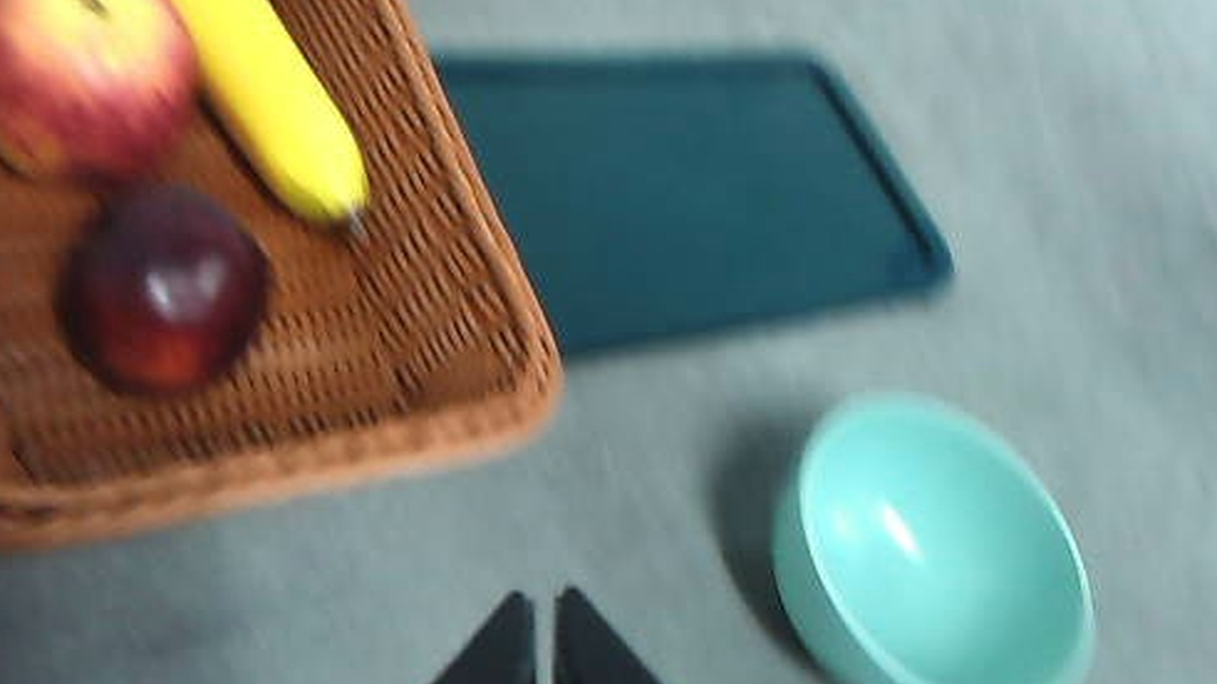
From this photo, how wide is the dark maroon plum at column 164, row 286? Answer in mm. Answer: 56 mm
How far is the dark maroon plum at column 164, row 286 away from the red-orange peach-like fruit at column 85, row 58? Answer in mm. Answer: 82 mm
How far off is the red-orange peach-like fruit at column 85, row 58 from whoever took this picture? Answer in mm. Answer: 349 mm
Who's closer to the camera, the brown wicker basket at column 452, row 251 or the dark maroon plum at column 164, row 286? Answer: the dark maroon plum
